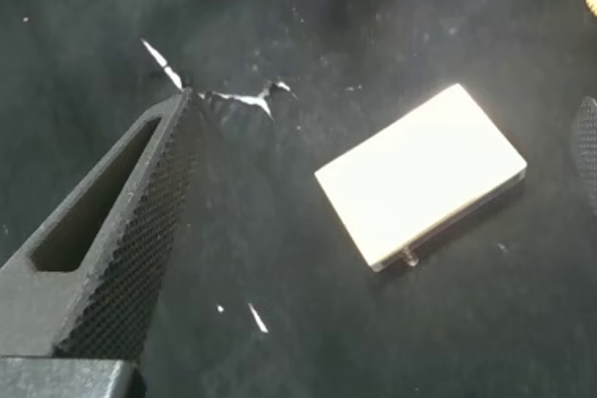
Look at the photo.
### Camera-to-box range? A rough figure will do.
~0.27 m

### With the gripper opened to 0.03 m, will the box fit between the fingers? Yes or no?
no

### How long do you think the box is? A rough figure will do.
~0.10 m

